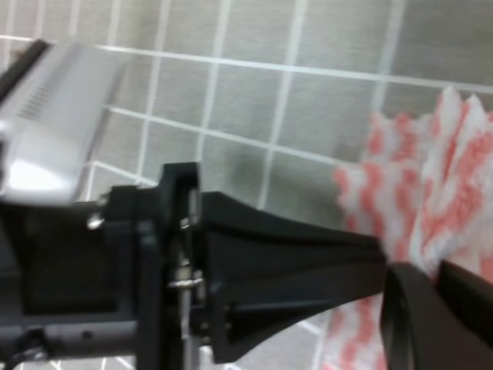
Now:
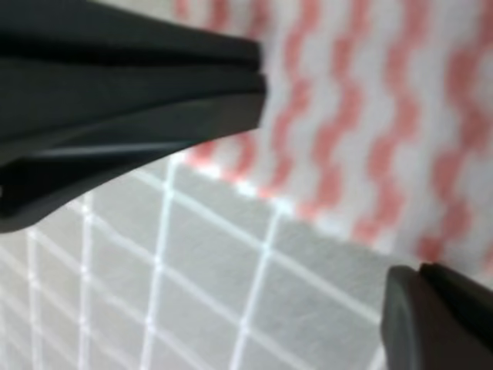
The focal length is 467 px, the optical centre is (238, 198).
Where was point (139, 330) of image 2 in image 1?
out of view
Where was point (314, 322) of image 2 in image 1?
out of view
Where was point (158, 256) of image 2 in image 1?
out of view
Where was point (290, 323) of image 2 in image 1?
out of view
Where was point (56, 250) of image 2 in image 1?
out of view
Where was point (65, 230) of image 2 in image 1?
out of view
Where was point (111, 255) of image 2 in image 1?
out of view
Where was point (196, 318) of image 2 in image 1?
out of view
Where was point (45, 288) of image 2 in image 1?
out of view
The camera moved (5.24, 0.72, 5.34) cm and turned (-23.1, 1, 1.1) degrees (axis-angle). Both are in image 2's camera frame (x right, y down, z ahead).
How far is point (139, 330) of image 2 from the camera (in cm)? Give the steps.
In image 1: out of view, so can't triangulate
Depth by eye ≈ 23.6 cm
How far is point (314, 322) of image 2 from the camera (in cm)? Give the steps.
In image 1: out of view, so can't triangulate
Depth by eye ≈ 16.4 cm
